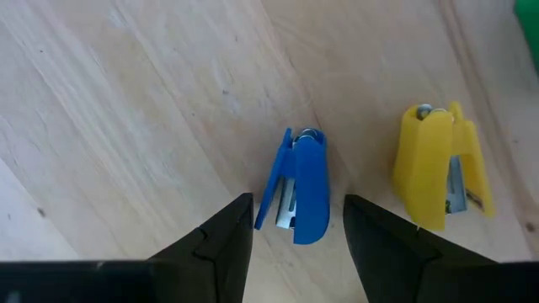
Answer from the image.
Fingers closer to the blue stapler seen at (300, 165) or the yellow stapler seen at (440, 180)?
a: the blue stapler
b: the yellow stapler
a
